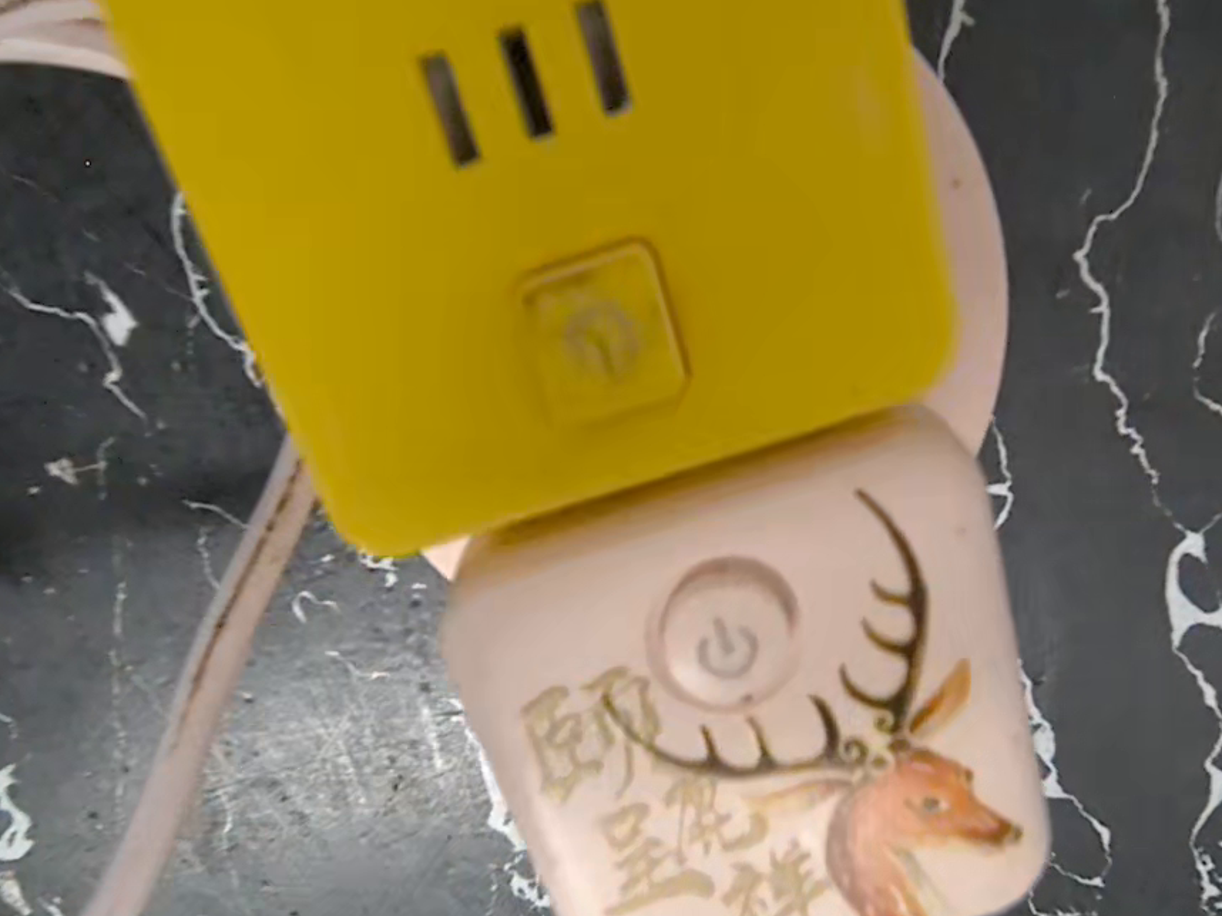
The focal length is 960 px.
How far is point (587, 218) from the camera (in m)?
0.078
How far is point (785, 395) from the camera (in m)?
0.084
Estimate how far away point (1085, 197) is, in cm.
16.6
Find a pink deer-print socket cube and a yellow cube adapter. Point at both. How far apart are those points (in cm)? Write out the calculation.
Pink deer-print socket cube: at (747, 721), depth ≈ 9.7 cm
Yellow cube adapter: at (493, 114), depth ≈ 7.4 cm
Gap across the image ≈ 5.2 cm
Depth gap = 9.7 - 7.4 = 2.3 cm
Total distance = √(gap across the image² + depth gap²) = √(5.2² + 2.3²) = 5.7 cm
